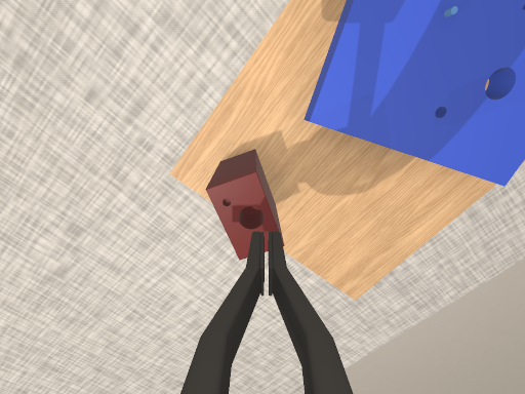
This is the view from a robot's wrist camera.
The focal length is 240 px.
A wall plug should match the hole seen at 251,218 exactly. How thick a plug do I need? 0.02 m
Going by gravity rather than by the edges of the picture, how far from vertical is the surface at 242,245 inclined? 90 degrees
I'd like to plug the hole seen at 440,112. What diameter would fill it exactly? 0.01 m
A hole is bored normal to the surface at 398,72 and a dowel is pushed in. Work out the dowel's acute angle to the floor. 90 degrees
